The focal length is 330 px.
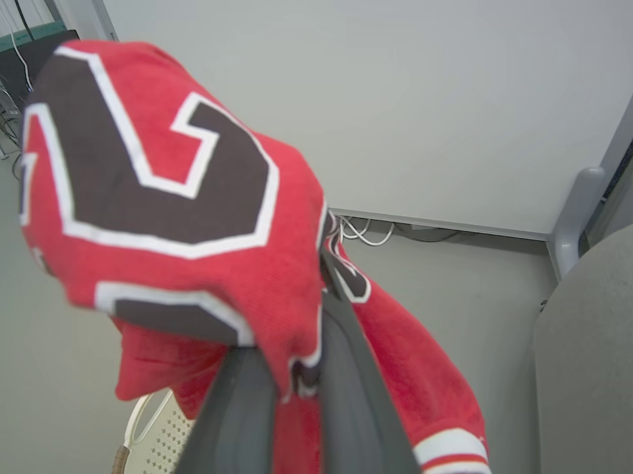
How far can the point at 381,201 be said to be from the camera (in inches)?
29.75

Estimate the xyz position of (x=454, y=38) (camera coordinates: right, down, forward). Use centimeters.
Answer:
(21.6, -31.1, 50.0)

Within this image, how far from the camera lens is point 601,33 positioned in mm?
438

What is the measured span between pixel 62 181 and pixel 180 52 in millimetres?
755

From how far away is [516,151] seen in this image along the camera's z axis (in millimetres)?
586

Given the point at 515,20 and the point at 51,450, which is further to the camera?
the point at 51,450

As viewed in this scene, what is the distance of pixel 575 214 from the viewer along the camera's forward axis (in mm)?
625

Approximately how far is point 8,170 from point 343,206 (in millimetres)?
1656

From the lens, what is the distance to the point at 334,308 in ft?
0.255

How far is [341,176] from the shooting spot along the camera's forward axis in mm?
746

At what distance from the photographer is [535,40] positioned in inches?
18.51

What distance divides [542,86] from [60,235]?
25.51 inches

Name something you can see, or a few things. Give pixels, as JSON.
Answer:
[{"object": "cloth", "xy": [165, 216]}]

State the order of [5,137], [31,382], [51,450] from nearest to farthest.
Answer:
[51,450] → [31,382] → [5,137]

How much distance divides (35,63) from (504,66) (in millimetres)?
1869

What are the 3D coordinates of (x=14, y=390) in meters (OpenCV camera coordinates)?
(-0.622, 0.317, 0.610)

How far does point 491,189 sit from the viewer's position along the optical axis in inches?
25.65

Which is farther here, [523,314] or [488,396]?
[523,314]
